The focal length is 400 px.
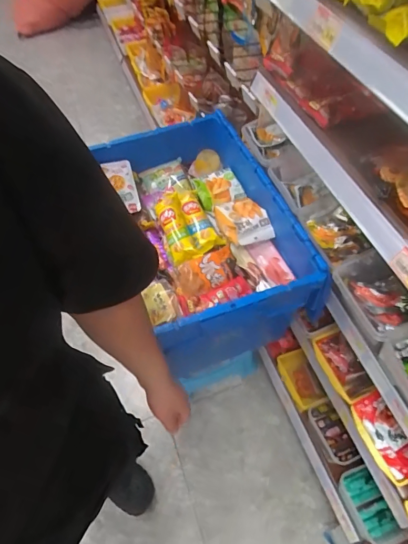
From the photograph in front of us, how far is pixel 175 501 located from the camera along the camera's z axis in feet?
3.98

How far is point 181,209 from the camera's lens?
3.186ft

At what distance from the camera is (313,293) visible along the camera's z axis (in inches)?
31.79

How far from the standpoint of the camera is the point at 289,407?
119.5 cm

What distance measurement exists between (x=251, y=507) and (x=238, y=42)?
57.24 inches

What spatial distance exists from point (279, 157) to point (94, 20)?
2.15 m

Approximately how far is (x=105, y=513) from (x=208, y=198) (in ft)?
3.21

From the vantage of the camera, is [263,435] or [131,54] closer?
[263,435]

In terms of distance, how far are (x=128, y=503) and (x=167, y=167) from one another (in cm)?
96.9

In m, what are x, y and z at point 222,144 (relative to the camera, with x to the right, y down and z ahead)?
(0.048, -0.324, 1.017)

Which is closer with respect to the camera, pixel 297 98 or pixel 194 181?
pixel 297 98

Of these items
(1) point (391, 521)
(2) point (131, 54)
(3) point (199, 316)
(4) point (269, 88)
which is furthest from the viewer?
(2) point (131, 54)

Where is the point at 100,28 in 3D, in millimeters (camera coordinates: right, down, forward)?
(-629, -1480, 2425)

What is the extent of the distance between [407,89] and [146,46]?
1896 mm

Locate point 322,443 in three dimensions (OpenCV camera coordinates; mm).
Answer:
(331, 480, 1113)

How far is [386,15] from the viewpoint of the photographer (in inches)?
20.70

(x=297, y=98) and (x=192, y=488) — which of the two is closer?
(x=297, y=98)

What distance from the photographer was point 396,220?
613 millimetres

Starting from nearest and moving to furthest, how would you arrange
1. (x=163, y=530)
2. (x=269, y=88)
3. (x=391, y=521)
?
1. (x=269, y=88)
2. (x=391, y=521)
3. (x=163, y=530)

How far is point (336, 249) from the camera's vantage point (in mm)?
840

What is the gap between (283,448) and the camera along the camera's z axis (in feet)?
4.20

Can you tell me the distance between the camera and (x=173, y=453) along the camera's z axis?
1292 mm

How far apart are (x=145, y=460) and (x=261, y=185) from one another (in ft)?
3.06
